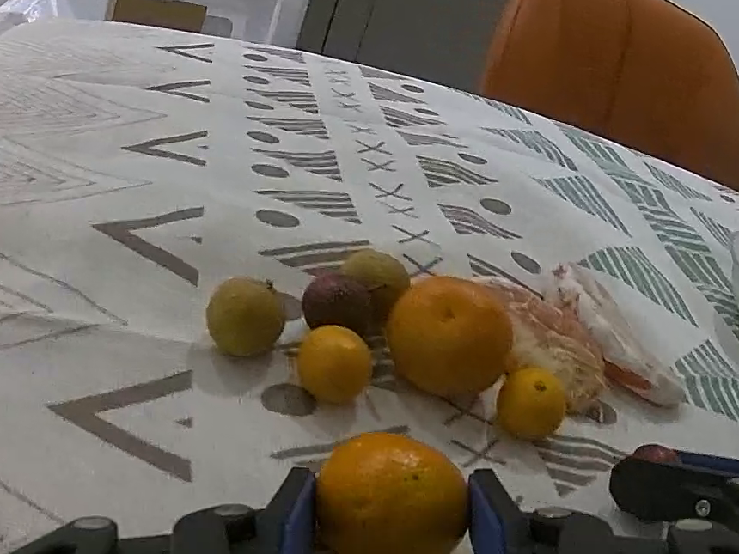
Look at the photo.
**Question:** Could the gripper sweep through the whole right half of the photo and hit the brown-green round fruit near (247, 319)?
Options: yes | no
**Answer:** no

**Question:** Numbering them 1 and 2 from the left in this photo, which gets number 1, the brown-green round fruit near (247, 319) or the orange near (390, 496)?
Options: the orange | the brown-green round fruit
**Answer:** the brown-green round fruit

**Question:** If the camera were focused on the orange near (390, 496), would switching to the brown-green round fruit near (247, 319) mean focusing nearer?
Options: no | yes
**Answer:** no

